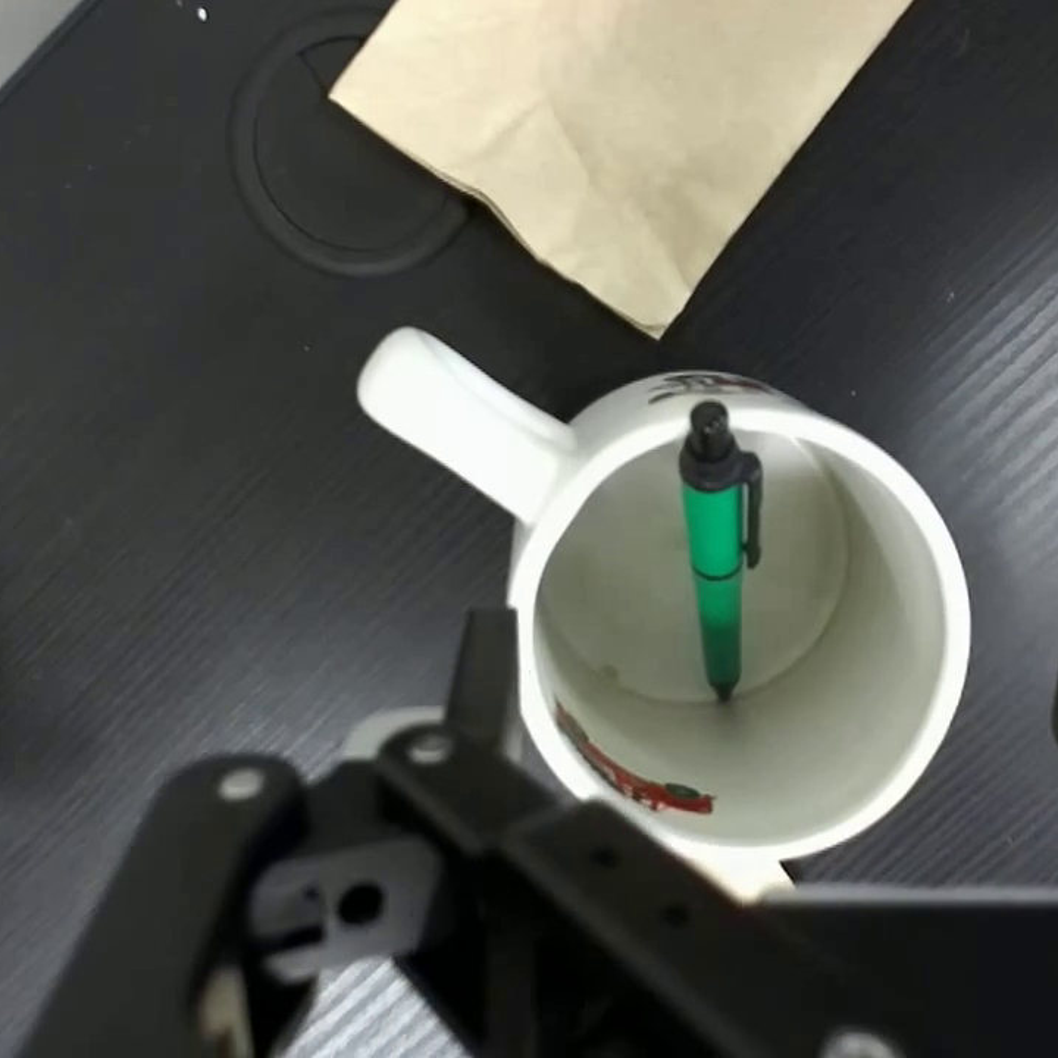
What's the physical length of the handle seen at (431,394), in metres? 0.046
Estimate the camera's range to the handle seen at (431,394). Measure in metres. 0.211
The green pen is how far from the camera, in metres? 0.192
